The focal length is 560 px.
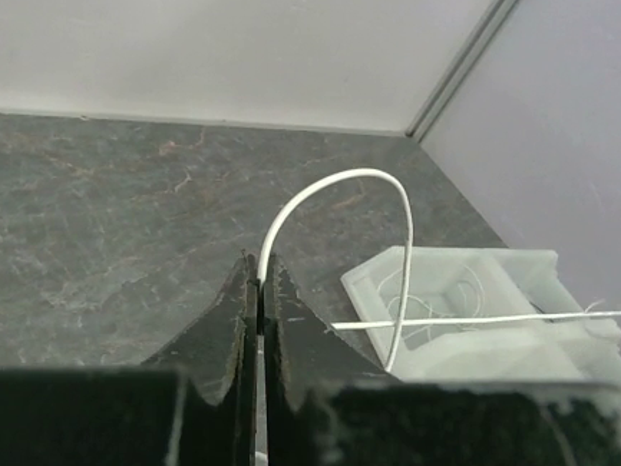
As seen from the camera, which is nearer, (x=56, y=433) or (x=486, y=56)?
(x=56, y=433)

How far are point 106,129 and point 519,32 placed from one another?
0.654 meters

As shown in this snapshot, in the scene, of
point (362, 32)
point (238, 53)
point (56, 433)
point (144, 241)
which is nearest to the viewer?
point (56, 433)

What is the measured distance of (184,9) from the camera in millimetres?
656

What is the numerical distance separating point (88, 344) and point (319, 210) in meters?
0.362

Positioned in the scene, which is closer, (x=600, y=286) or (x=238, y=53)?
(x=238, y=53)

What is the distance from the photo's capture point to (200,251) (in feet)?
1.943

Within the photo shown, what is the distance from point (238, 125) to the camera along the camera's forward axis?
2.622ft

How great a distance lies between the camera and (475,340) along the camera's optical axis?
0.561 meters

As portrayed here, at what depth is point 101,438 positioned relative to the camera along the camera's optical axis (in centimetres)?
3.1

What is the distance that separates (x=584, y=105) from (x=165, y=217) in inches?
24.52

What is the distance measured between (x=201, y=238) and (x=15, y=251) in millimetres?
189

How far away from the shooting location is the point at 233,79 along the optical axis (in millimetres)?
772

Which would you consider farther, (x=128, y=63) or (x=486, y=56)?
(x=486, y=56)

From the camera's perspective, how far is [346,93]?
2.967 ft

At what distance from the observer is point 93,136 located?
64.4 cm

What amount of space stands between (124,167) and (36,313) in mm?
224

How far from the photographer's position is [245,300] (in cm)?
11.3

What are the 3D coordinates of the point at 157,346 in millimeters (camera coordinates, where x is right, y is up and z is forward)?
(-135, -99, 491)

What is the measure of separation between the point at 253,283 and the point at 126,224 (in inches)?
18.91

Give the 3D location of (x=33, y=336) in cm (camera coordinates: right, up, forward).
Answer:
(-22.5, -8.4, 44.6)

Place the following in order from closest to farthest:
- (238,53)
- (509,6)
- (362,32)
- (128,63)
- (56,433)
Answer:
(56,433)
(128,63)
(238,53)
(362,32)
(509,6)

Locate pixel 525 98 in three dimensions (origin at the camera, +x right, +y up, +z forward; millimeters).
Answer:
(338, 214, 901)
